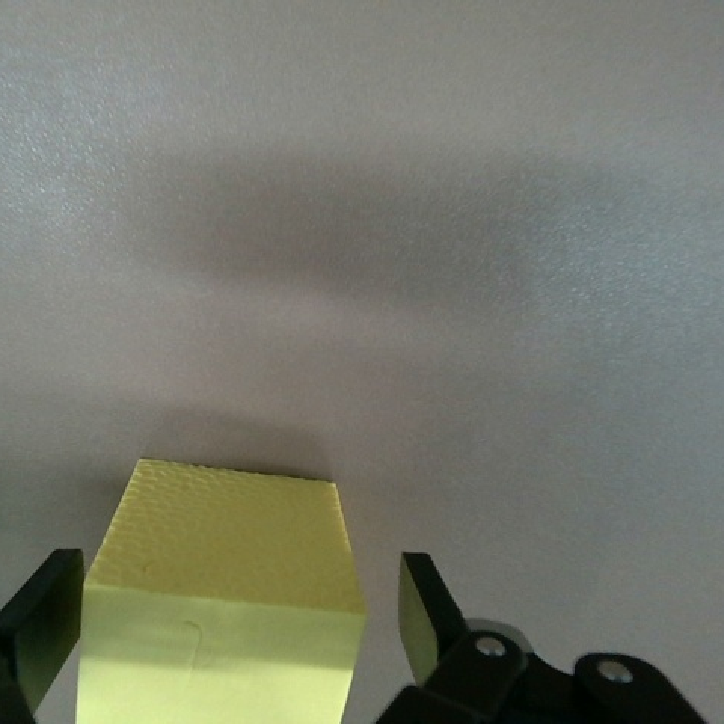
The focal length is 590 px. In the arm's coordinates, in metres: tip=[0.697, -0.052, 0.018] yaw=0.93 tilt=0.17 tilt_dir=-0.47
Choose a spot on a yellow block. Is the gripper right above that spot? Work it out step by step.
Yellow block: pixel (220, 595)
Where the gripper would land: (241, 589)
Gap right in the image ≈ -0.003 m
Gap up in the image ≈ 0.024 m
Image right, in the arm's axes = (cos(yaw), sin(yaw)) = (cos(0.93), sin(0.93)) = (0.598, 0.802)
Image up, in the arm's axes = (-sin(yaw), cos(yaw)) = (-0.802, 0.598)
Move = gap right · image right + gap up · image up = -0.003 · (0.598, 0.802) + 0.024 · (-0.802, 0.598) = (-0.021, 0.012) m
New position = tip + move = (0.697, -0.052) + (-0.021, 0.012) = (0.676, -0.040) m
Length of the move = √((-0.021)² + 0.012²) = 0.024 m
Lined up (within 0.02 m)? 0.024 ≥ 0.02, so no
